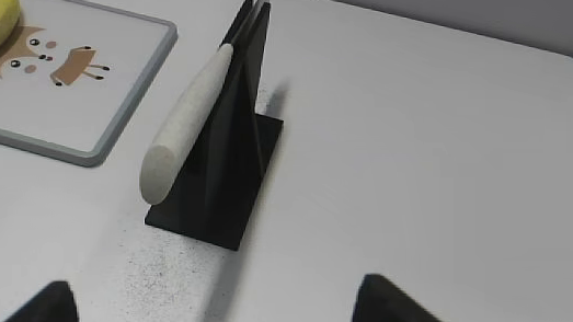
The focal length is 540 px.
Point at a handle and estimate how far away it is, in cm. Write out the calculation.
Location: (191, 126)
Edges: (169, 113), (201, 130)
Size in pixels = √((201 - 169)² + (130 - 113)²) = 36 px
Real size ≈ 2.0 cm
Distance from the camera = focal length · real size / size in pixels = 540 · 2.0 / 36 = 30.0 cm
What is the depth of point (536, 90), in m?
0.561
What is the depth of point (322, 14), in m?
0.625
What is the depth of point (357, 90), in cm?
54.5
